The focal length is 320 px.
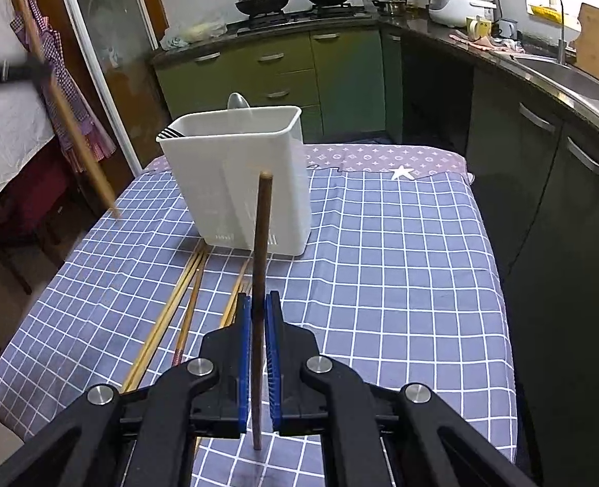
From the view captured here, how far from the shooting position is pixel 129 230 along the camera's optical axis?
44.5 cm

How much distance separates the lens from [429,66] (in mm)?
1060

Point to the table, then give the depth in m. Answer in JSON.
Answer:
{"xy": [410, 290], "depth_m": 0.315}

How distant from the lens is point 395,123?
1.680m

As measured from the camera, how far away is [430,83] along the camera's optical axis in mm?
1108

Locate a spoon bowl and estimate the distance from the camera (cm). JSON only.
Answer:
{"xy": [238, 100], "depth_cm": 30.2}

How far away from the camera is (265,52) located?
4.821 ft

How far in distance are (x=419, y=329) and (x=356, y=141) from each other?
1.813m

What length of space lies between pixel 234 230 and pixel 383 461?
325mm

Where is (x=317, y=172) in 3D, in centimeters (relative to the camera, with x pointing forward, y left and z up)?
(48.3, -2.9, 10.9)

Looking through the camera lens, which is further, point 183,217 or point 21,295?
point 21,295

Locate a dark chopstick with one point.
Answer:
(262,259)

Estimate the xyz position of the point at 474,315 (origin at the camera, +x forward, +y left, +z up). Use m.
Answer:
(0.281, -0.179, -0.073)

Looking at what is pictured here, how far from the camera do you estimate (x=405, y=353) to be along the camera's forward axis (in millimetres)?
268

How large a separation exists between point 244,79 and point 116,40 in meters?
0.731

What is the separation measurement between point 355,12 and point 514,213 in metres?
1.501

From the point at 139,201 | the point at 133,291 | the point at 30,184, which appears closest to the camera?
the point at 133,291

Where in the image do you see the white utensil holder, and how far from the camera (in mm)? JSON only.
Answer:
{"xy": [240, 176], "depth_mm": 295}

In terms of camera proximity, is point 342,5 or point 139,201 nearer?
point 139,201

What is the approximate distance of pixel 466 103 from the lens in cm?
89.1

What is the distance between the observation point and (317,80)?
63.51 inches
